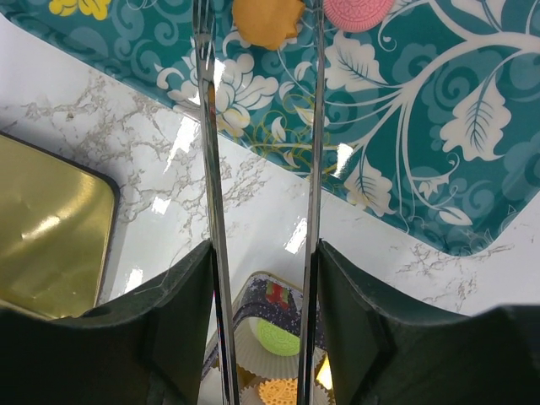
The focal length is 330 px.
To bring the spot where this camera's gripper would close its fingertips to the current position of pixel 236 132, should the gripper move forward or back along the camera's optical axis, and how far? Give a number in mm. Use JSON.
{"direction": "forward", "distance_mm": 77}

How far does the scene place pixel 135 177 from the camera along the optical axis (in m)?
0.259

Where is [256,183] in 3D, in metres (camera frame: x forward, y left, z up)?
(0.251, 0.009, 0.015)

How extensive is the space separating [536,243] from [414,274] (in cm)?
9.0

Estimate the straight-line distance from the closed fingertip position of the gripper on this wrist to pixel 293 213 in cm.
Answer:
11.0

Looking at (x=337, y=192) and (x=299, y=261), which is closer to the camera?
(x=337, y=192)

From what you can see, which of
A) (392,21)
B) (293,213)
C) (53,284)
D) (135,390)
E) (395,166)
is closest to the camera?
(135,390)

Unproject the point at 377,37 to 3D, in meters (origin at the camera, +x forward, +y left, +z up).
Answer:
(0.205, -0.068, 0.104)

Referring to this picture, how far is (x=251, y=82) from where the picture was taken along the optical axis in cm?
22.2

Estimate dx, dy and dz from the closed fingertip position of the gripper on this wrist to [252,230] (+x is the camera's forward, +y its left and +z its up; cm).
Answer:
(11.5, 1.1, -0.1)

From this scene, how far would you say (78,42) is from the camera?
0.223m

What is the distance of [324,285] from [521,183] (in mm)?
189

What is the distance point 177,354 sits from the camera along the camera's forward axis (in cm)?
8.5

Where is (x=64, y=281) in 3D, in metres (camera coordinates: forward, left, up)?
(0.296, 0.185, -0.071)

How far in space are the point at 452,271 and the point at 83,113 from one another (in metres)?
0.310

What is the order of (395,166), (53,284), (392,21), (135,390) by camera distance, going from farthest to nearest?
(53,284), (395,166), (392,21), (135,390)

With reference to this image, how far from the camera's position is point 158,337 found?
0.070m

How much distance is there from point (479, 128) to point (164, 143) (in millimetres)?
221

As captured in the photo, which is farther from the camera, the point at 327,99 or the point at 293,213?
the point at 293,213

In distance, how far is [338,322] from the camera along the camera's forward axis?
99 mm

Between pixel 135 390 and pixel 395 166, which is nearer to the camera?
pixel 135 390

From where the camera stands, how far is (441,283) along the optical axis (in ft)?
0.866

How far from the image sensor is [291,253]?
268 millimetres

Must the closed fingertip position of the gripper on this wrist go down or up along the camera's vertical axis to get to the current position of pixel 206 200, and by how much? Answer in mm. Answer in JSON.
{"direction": "up", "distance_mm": 23}

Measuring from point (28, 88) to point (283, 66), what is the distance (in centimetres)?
19.1

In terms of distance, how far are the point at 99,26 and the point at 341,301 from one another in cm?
23.5

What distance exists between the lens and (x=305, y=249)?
264 mm
